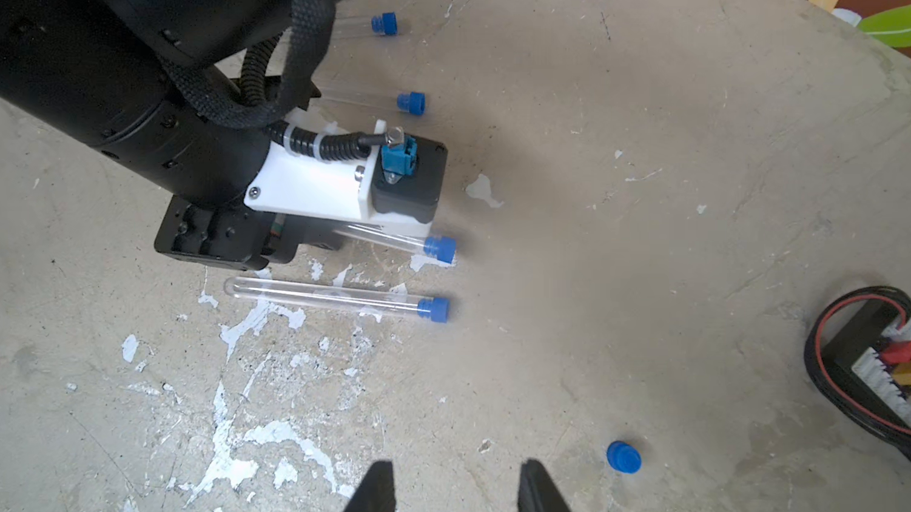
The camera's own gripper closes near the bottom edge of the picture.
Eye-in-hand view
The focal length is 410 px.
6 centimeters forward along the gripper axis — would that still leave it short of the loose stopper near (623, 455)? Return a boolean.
True
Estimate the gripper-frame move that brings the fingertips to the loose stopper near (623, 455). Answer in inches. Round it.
4 inches right, 5 inches down, 4 inches forward.
